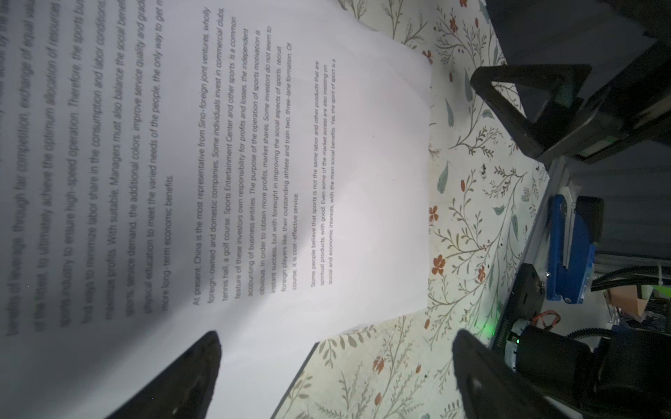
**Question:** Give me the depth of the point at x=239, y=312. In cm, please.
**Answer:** 12.9

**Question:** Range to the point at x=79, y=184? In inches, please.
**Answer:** 3.8

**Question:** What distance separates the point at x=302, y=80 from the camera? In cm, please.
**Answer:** 14.9

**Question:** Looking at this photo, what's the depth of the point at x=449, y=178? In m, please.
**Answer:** 0.231

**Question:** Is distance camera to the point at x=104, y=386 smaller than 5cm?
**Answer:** no

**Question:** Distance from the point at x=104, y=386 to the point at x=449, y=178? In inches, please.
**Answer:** 10.5

